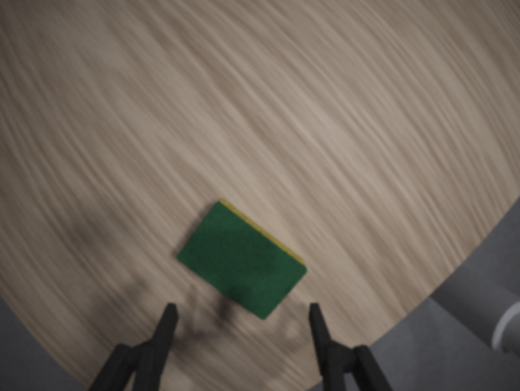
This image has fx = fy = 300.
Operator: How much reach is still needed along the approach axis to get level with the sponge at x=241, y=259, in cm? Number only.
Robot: 10.2
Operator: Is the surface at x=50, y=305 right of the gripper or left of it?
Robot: left
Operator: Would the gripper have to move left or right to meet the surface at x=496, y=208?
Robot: right
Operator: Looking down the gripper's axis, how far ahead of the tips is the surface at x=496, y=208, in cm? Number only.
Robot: 14.0
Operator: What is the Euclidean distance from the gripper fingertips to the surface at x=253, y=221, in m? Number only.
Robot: 0.139
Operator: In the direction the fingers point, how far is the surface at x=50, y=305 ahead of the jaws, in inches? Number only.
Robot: 4.6
